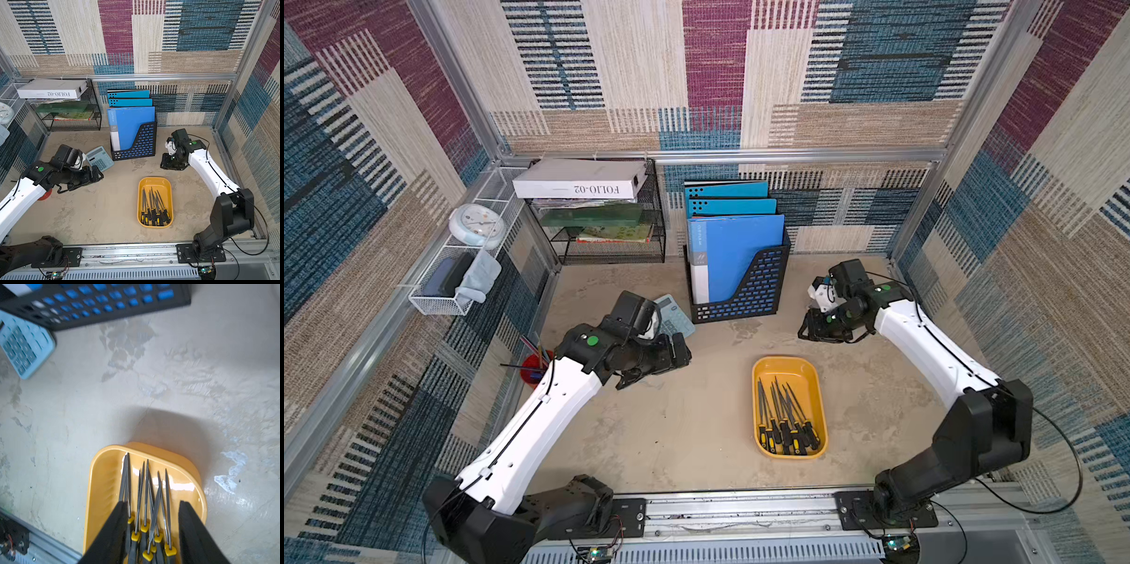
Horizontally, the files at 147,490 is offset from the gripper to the left.
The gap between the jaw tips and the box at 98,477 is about 0.174 metres.
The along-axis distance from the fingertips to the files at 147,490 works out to 0.128 metres.
